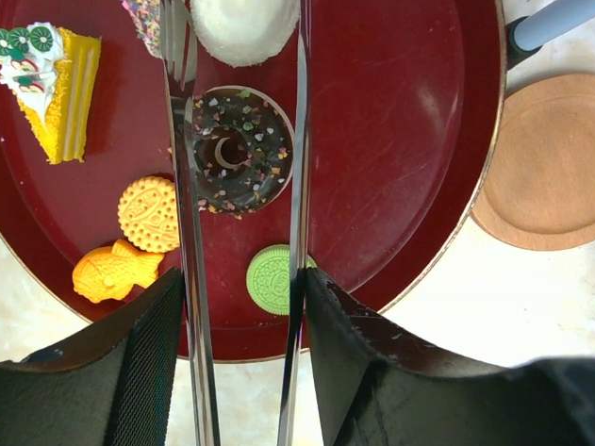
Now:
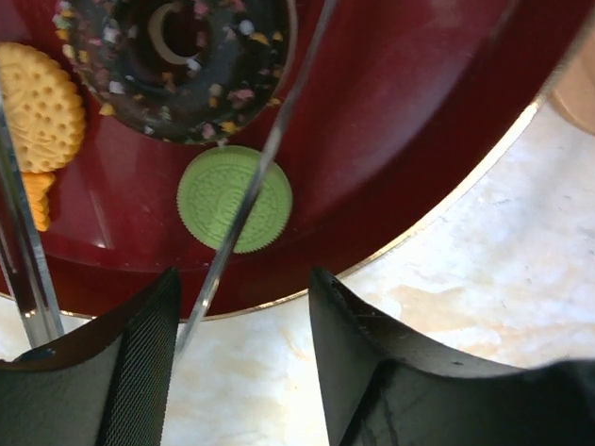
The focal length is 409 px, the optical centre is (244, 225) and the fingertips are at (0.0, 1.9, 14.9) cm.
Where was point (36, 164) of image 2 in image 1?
[163, 246]
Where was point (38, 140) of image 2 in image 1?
[165, 230]
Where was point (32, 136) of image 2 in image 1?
[162, 228]
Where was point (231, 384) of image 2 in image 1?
[274, 424]
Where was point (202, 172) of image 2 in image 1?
[263, 261]
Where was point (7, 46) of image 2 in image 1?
[148, 179]
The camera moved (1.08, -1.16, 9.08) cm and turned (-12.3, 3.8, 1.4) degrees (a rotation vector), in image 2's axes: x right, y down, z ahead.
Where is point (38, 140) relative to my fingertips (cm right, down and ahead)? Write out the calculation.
Same point in image 1: (165, 230)
Lens distortion: small
Without the rotation = (165, 230) rotated by (12.3, -3.8, -1.4) degrees = (133, 143)
Parallax in x = 133 - 38 = 95 px
Pixels from centre = 133 - 244 = -111 px
Depth = (focal length * move right - pixels from centre * move ahead) / parallax = (409 * 1.08 - (-111) * 9.08) / 95 = (441.72 - (-1007.88)) / 95 = 1449.6 / 95 = 15.3 cm
Right of the camera = (x - centre x) * depth / focal length = (38 - 244) * 15.3 / 409 = -7.7 cm
Down from the camera = (y - centre y) * depth / focal length = (140 - 225) * 15.3 / 409 = -3.2 cm
From the fingertips = (right, down, depth) - fingertips = (-7.7, -3.2, 15.3) - (0.0, 1.9, 14.9) = (-7.7, -5.1, 0.4) cm
If I closed now, would that point be between the fingertips? no
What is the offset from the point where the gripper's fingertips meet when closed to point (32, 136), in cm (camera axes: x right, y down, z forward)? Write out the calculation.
Same point in image 1: (162, 228)
Lens distortion: small
Without the rotation = (162, 228) rotated by (12.3, -3.8, -1.4) degrees = (130, 141)
Parallax in x = 130 - 32 = 98 px
Pixels from centre = 130 - 244 = -114 px
Depth = (focal length * move right - pixels from centre * move ahead) / parallax = (409 * 1.08 - (-114) * 9.08) / 98 = (441.72 - (-1035.12)) / 98 = 1476.84 / 98 = 15.1 cm
Right of the camera = (x - centre x) * depth / focal length = (32 - 244) * 15.1 / 409 = -7.8 cm
Down from the camera = (y - centre y) * depth / focal length = (136 - 225) * 15.1 / 409 = -3.3 cm
From the fingertips = (right, down, depth) - fingertips = (-7.8, -3.3, 15.1) - (0.0, 1.9, 14.9) = (-7.8, -5.2, 0.2) cm
If I closed now, would that point be between the fingertips? no
